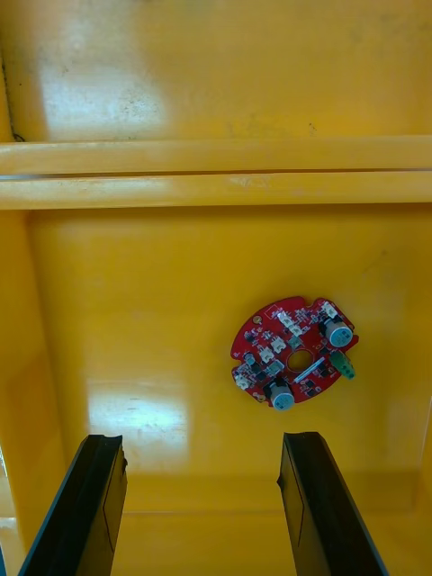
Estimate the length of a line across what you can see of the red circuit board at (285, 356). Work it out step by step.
Physical size ≈ 9.2 cm
Edge pixels: (248, 394), (336, 306)
Apparent size = √((336 - 248)² + (394 - 306)²) = 124 px
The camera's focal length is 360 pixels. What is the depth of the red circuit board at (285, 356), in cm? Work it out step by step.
Depth = focal length · physical size / apparent size = 360 · 9.2 / 124 = 26.7 cm
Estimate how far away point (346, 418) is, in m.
0.282
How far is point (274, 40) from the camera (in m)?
0.213
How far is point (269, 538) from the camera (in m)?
0.296
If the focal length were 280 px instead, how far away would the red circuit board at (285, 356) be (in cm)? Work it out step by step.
Depth = focal length · physical size / apparent size = 280 · 9.2 / 124 = 20.8 cm
